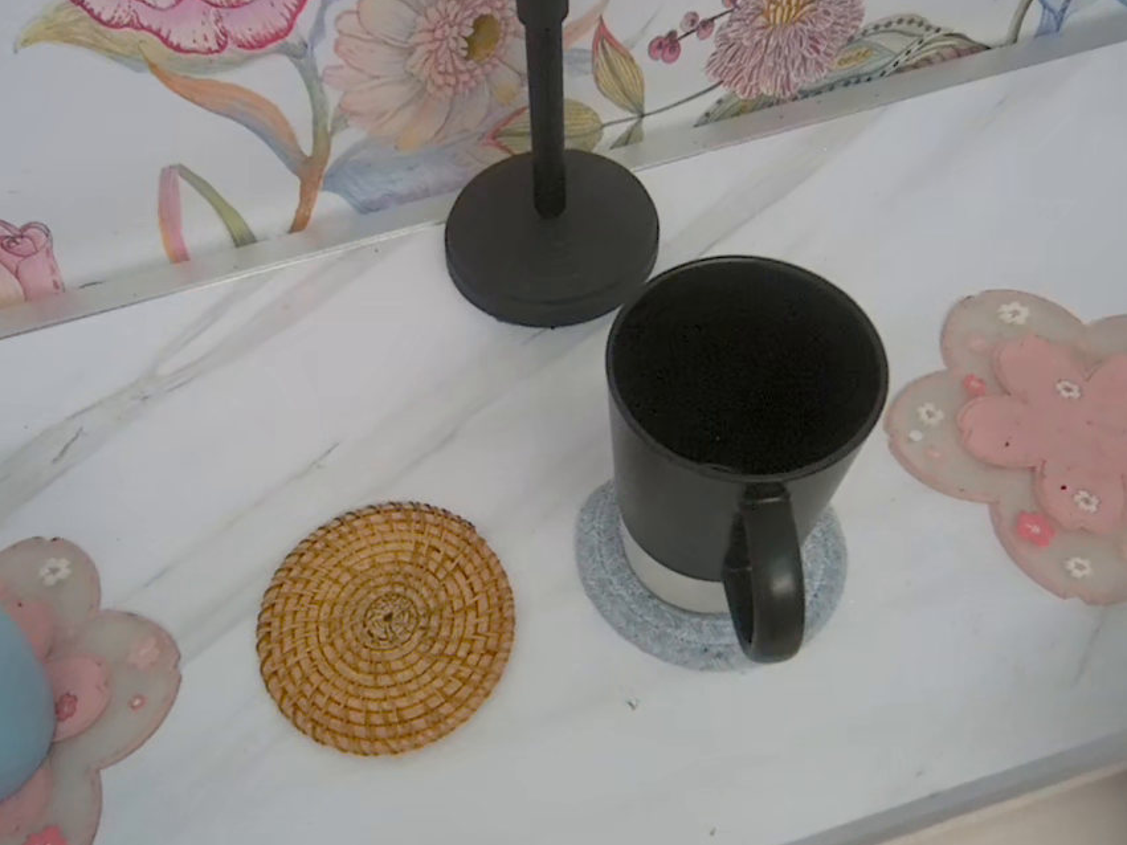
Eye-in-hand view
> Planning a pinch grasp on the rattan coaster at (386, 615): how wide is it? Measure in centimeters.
11 cm
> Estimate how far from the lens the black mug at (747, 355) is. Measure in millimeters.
329 mm
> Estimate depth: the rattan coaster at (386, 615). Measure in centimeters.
37 cm
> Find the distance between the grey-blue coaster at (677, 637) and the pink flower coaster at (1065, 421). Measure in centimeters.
20 cm
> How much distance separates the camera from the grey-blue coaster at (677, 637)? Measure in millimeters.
354 mm
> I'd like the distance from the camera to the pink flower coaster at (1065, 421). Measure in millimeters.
389 mm
